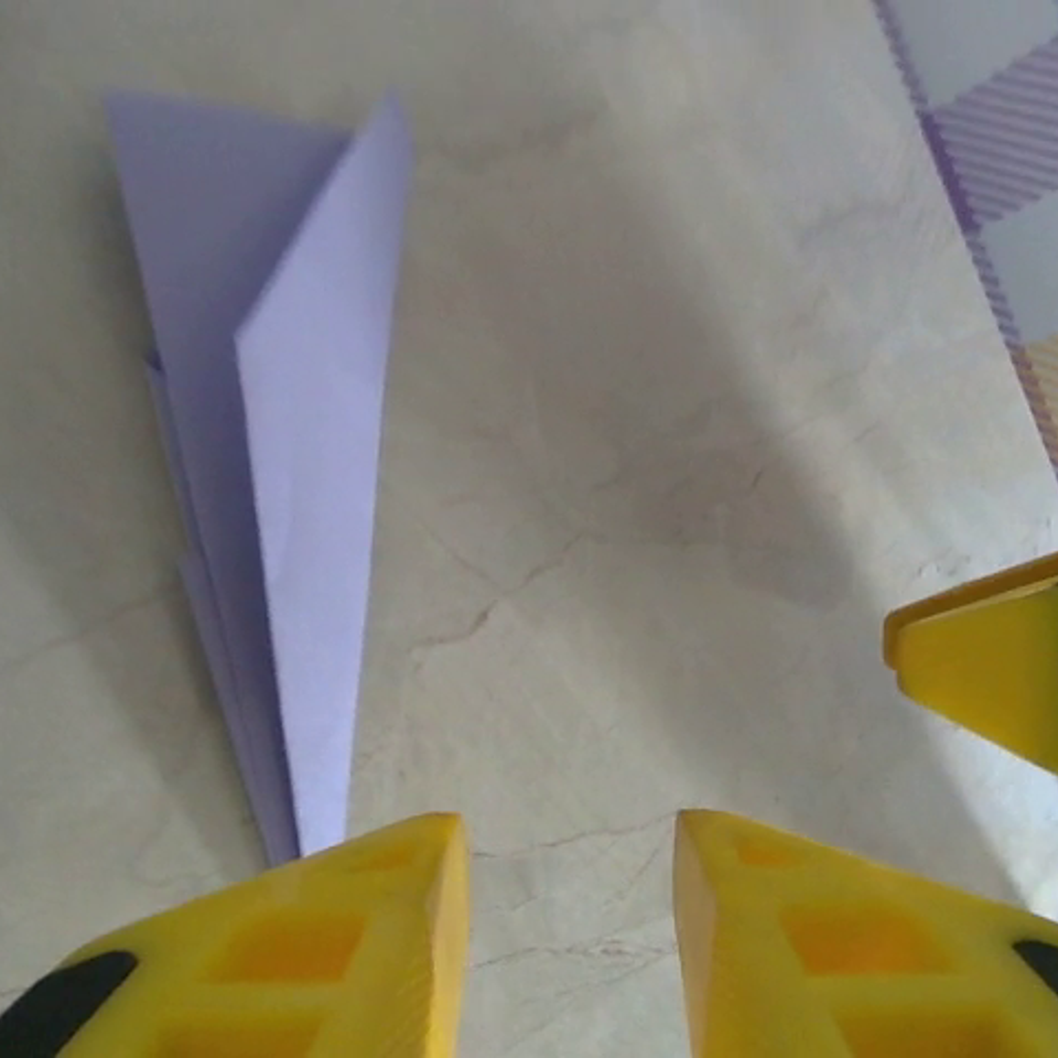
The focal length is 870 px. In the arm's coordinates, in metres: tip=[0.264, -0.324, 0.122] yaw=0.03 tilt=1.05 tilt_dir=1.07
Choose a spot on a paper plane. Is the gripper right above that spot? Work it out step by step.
Paper plane: pixel (289, 441)
Where the gripper would land: (207, 873)
Gap right in the image ≈ -0.006 m (measured in the arm's xy plane; from this camera angle, the point appears right of the landing spot)
Gap up in the image ≈ 0.081 m
Image right, in the arm's axes = (cos(yaw), sin(yaw)) = (cos(0.03), sin(0.03)) = (1.000, 0.030)
Image up, in the arm's axes = (-sin(yaw), cos(yaw)) = (-0.030, 1.000)
Move = gap right · image right + gap up · image up = -0.006 · (1.000, 0.030) + 0.081 · (-0.030, 1.000) = (-0.008, 0.081) m
Goal = tip + move = (0.264, -0.324) + (-0.008, 0.081) = (0.256, -0.243) m
Distance to move = √((-0.008)² + 0.081²) = 0.081 m
Lined up (within 0.02 m)? 0.081 ≥ 0.02, so no
